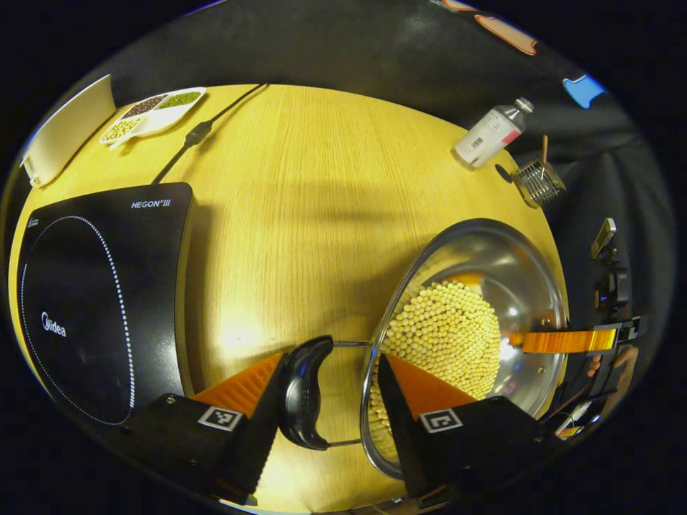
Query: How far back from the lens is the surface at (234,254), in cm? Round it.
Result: It's 17 cm away.
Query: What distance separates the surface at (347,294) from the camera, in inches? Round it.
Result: I'd estimate 7 in.
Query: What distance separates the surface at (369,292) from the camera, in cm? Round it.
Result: It's roughly 19 cm from the lens.
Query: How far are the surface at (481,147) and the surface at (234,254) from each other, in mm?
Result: approx 362 mm
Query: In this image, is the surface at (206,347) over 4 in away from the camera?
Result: Yes.
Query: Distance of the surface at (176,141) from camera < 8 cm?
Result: No.
